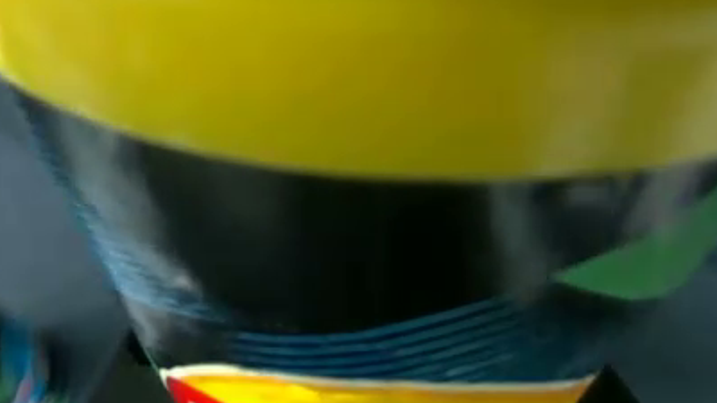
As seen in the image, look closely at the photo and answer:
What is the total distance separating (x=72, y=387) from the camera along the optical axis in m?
0.27

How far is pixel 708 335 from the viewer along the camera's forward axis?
1.030ft

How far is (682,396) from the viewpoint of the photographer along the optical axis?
0.30 m

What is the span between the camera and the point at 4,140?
35.6 centimetres

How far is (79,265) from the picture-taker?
310 millimetres

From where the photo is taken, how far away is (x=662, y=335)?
312mm

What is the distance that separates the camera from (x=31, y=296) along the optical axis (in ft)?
0.98

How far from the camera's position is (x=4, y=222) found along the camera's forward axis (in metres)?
0.32
